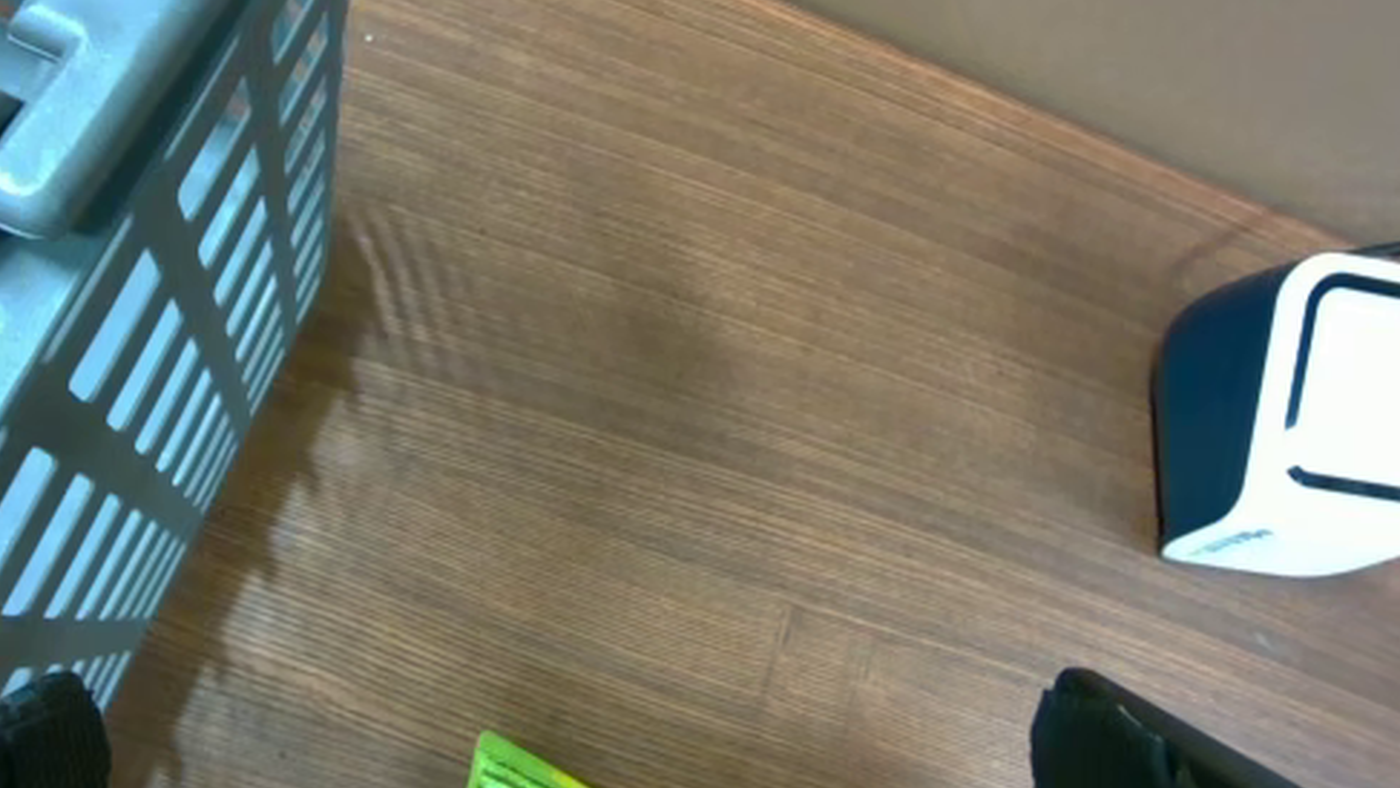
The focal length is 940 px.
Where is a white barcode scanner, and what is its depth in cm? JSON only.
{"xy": [1315, 358], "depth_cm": 35.7}
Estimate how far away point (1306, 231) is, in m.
0.48
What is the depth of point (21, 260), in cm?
12.6
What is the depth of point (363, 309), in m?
0.38
